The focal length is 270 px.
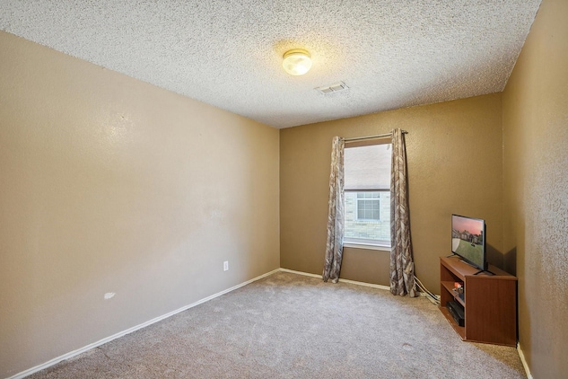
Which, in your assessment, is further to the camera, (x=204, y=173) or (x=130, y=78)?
(x=204, y=173)

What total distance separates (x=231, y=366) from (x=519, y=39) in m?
3.29

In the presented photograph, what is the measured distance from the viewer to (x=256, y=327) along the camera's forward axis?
2710mm

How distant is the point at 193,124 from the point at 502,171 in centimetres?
365

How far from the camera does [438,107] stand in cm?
353

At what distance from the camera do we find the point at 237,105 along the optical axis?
3.60m

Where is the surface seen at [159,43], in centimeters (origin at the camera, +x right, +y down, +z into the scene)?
(-97, -114, 214)

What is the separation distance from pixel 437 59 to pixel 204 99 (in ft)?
8.25

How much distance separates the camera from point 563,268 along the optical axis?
4.56ft

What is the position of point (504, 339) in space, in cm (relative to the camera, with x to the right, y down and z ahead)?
(192, 131, 239)

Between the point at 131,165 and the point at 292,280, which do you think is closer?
the point at 131,165

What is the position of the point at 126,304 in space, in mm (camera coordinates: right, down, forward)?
(-1514, 1105, 2625)

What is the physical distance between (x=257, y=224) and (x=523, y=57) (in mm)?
3557

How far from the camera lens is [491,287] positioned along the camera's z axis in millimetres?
2418

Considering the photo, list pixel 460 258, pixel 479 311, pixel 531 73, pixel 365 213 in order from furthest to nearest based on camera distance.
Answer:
pixel 365 213 → pixel 460 258 → pixel 479 311 → pixel 531 73

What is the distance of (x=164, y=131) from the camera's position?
302 cm

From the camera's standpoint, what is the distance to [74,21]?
1.86 m

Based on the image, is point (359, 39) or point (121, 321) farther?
point (121, 321)

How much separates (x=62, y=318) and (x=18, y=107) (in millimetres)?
1658

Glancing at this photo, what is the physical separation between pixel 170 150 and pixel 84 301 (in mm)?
1632

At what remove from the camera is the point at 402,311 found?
10.1 feet

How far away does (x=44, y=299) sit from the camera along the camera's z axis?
211cm

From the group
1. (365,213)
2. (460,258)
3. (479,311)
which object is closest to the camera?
(479,311)
